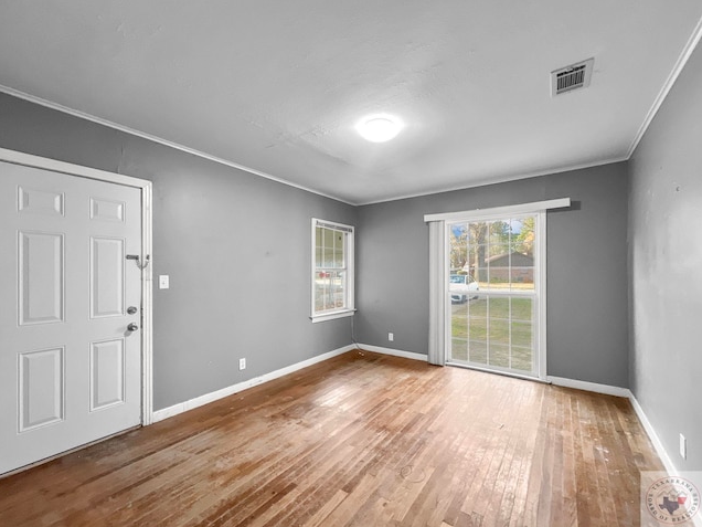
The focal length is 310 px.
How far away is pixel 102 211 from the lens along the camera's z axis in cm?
246

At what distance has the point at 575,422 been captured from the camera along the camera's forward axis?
274 cm

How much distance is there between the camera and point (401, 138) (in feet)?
9.01

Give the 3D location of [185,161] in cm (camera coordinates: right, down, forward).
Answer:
(-160, -98, 302)

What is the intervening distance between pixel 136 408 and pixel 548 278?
4.41 m

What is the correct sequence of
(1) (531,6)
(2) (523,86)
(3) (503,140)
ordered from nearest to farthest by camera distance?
1. (1) (531,6)
2. (2) (523,86)
3. (3) (503,140)

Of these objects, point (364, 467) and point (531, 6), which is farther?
point (364, 467)

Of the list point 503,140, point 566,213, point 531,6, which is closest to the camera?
point 531,6

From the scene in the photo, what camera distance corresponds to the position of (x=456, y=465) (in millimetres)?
2145

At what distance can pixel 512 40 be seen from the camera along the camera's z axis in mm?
1577

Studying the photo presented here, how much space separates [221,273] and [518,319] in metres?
3.60

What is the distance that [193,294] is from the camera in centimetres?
305

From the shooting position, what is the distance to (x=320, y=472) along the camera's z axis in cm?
208

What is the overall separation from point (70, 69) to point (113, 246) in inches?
49.3

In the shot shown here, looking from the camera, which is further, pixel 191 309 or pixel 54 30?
pixel 191 309

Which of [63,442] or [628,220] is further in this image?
[628,220]

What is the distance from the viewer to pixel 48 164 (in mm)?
2189

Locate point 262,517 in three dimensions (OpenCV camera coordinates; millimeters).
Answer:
(-483, 1379, 1693)

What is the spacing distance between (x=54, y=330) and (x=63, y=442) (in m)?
0.81

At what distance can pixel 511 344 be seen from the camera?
399 cm

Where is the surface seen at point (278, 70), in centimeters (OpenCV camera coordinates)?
(-43, -114, 183)

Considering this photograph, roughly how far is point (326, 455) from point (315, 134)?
2551 mm

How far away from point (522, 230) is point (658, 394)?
2.14m
